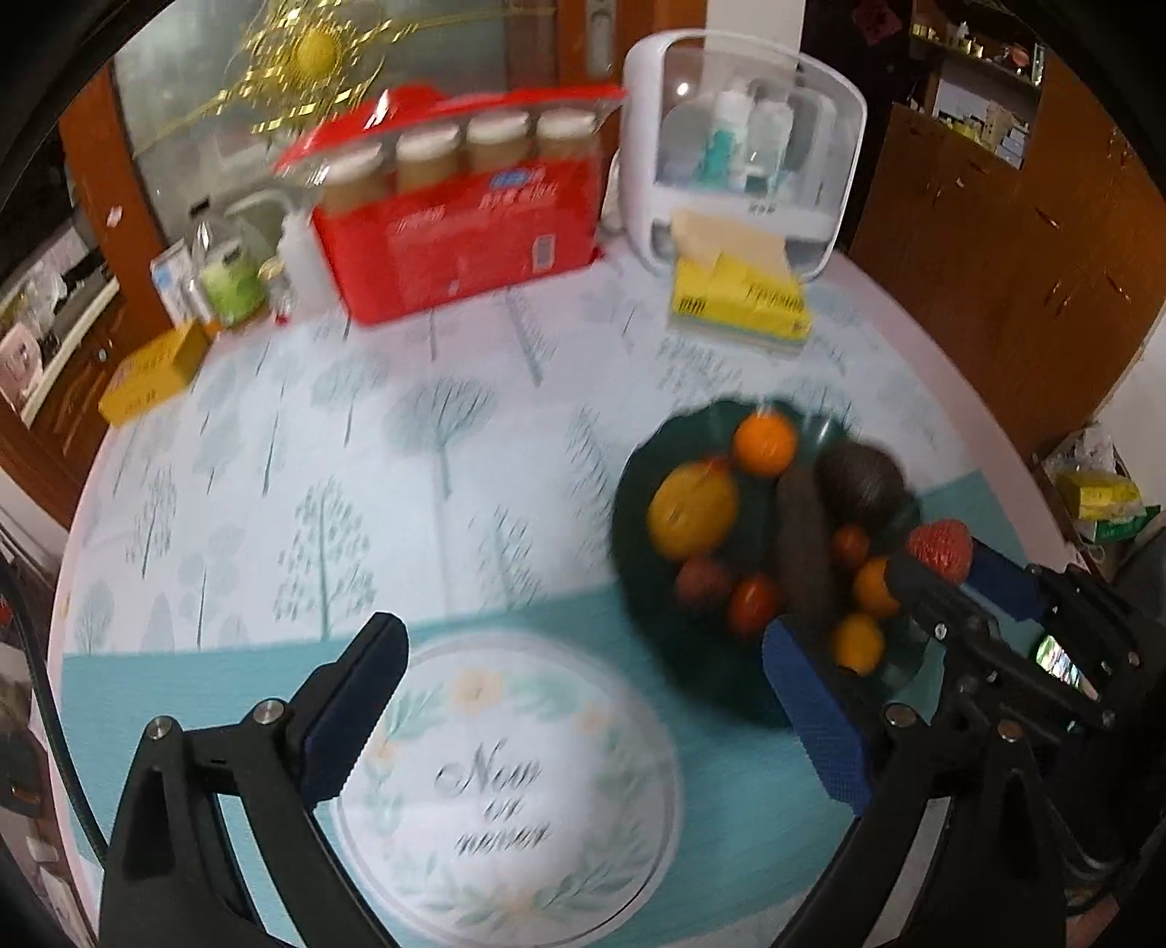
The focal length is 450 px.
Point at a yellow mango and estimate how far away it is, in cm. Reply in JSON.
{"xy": [693, 507], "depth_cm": 23.9}
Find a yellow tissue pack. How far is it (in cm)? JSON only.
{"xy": [737, 300], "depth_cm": 35.5}
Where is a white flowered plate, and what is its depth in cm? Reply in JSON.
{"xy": [511, 803], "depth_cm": 19.8}
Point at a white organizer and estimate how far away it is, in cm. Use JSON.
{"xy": [744, 146], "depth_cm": 36.8}
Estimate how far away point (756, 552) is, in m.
0.27
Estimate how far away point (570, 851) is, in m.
0.18
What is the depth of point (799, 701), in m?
0.09
